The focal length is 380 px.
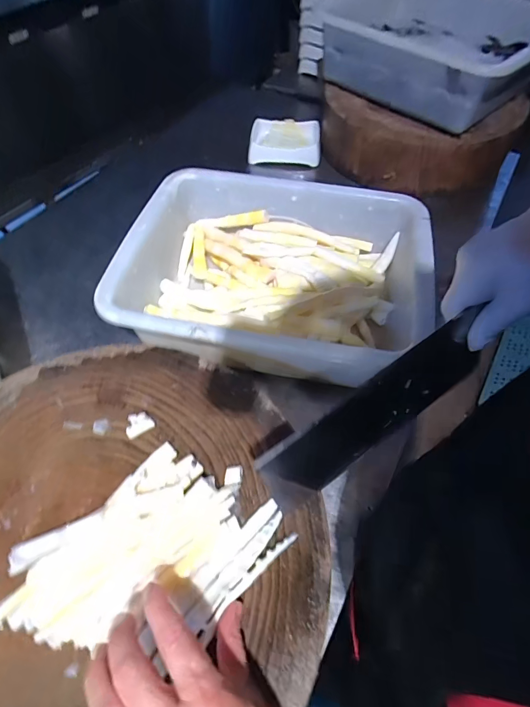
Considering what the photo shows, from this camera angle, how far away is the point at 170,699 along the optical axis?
0.214 m

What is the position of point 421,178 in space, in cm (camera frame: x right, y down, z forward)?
(29.8, -33.2, 71.9)

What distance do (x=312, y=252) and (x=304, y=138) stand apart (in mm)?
390

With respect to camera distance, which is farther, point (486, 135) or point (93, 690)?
point (486, 135)

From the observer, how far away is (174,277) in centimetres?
63.0

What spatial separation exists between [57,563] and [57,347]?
0.351m

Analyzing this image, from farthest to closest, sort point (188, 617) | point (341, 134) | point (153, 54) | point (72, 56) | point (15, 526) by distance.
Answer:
point (72, 56) → point (153, 54) → point (341, 134) → point (15, 526) → point (188, 617)

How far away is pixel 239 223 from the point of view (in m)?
0.627

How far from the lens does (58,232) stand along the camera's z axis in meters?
0.699

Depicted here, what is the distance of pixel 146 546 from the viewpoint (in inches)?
12.01

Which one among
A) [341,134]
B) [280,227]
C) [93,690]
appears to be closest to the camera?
[93,690]

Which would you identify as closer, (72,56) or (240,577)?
(240,577)

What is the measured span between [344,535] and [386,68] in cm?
73.0

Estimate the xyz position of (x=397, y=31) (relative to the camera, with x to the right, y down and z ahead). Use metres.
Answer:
(0.262, -0.636, 0.747)

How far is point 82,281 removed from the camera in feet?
2.131

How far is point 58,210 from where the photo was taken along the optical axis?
2.388 feet

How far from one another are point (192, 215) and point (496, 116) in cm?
58.5

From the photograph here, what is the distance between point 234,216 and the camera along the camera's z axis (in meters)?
0.619

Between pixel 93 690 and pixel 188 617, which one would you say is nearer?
pixel 93 690

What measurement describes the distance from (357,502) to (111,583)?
0.901 ft

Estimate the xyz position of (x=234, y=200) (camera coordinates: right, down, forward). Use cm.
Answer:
(-4.9, -24.8, 61.4)

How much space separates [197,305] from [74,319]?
200 mm

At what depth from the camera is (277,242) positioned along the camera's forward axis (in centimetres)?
61.7
